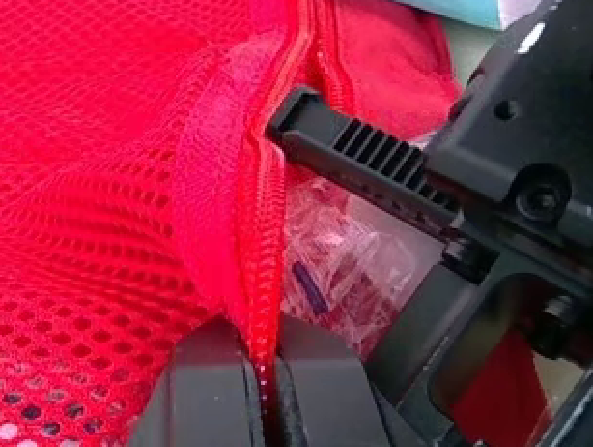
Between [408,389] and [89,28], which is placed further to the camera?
[89,28]

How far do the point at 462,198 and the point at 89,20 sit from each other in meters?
0.134

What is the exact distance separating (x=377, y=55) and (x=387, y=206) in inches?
3.82

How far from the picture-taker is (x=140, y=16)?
0.205 metres

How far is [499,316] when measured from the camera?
10.9cm

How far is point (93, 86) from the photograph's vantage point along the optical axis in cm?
18.8

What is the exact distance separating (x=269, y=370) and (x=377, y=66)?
0.141 meters

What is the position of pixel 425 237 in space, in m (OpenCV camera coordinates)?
(0.020, 0.002, 0.126)

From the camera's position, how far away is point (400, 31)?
0.712ft

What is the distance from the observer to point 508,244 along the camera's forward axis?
0.346 feet

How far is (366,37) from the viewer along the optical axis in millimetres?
212

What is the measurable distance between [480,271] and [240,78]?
4.9cm

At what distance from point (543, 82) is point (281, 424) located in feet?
0.192

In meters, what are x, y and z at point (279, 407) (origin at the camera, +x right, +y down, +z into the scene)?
(-0.002, 0.018, 0.072)

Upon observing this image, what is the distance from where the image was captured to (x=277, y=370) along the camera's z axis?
77 millimetres

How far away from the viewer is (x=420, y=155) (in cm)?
11.9

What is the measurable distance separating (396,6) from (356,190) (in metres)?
0.116

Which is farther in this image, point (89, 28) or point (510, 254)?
point (89, 28)

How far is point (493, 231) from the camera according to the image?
0.106m

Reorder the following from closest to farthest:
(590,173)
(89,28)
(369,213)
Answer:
1. (590,173)
2. (369,213)
3. (89,28)

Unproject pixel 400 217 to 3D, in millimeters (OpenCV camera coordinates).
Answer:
(16, -1, 125)

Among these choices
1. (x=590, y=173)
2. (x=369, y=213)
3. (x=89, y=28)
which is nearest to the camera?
(x=590, y=173)
